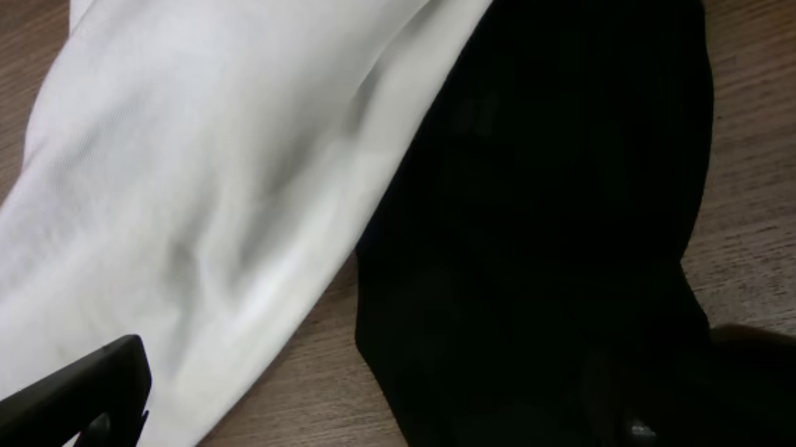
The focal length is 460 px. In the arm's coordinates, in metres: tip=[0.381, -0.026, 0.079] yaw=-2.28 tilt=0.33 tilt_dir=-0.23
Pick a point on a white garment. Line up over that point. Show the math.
White garment: at (259, 53)
Going straight down, the gripper lands at: (410, 255)
Gap right in the picture ~ -0.056 m
Gap up in the picture ~ 0.076 m
Picture right, in the arm's axes = (cos(yaw), sin(yaw)) = (cos(-2.28), sin(-2.28)) = (-0.651, -0.759)
Picture up, in the arm's axes = (-sin(yaw), cos(yaw)) = (0.759, -0.651)
Move = gap right * picture right + gap up * picture up = -0.056 * (-0.651, -0.759) + 0.076 * (0.759, -0.651) = (0.094, -0.007) m
Target = tip + move = (0.381, -0.026) + (0.094, -0.007) = (0.475, -0.033) m
Length of the move = sqrt(0.094**2 + (-0.007)**2) = 0.094 m
Lined up to begin with (within 0.02 m)? 0.094 >= 0.02, so no
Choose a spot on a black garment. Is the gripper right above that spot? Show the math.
Black garment: at (522, 245)
Going straight down, the gripper lands at: (410, 255)
Gap right in the picture ~ 0.042 m
Gap up in the picture ~ 0.005 m
Picture right, in the arm's axes = (cos(yaw), sin(yaw)) = (cos(-2.28), sin(-2.28)) = (-0.651, -0.759)
Picture up, in the arm's axes = (-sin(yaw), cos(yaw)) = (0.759, -0.651)
Move = gap right * picture right + gap up * picture up = 0.042 * (-0.651, -0.759) + 0.005 * (0.759, -0.651) = (-0.024, -0.035) m
Target = tip + move = (0.381, -0.026) + (-0.024, -0.035) = (0.357, -0.061) m
Length of the move = sqrt((-0.024)**2 + (-0.035)**2) = 0.042 m
Lined up (within 0.02 m)? 0.042 >= 0.02, so no
